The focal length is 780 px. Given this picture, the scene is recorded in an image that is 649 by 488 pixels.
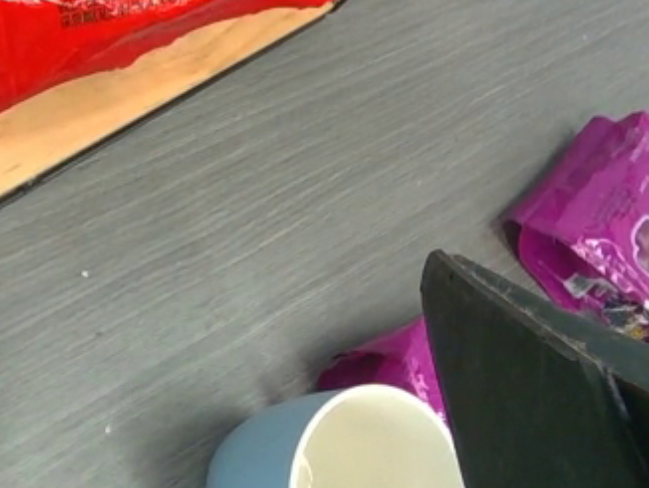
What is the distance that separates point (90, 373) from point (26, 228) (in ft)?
0.245

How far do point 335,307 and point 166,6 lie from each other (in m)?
0.283

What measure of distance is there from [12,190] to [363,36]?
25.0cm

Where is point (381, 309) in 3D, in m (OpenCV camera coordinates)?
(0.030, 0.036, 0.454)

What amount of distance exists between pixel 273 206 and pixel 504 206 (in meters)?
0.169

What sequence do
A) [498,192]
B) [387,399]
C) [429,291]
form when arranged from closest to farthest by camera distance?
1. [429,291]
2. [387,399]
3. [498,192]

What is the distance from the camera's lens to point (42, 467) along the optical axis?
33.9cm

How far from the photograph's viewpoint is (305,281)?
432 mm

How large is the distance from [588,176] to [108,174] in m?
0.301

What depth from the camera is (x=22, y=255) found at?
35.4 centimetres

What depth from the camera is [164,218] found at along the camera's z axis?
0.397 metres

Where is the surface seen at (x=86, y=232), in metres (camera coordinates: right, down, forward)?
(-0.117, -0.006, 0.373)

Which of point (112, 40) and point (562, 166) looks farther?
point (562, 166)

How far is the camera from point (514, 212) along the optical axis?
1.674ft

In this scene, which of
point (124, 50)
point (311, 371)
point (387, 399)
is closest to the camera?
point (124, 50)

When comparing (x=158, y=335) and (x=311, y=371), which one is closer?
(x=158, y=335)

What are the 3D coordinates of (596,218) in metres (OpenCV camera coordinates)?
(0.159, -0.017, 0.489)

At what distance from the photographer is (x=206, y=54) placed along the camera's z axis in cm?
41.5

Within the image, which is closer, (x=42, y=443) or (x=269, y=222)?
(x=42, y=443)

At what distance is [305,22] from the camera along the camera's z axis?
46.3cm

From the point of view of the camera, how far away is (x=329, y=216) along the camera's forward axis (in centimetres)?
45.1

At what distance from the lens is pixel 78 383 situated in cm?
35.5

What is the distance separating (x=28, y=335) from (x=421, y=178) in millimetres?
256
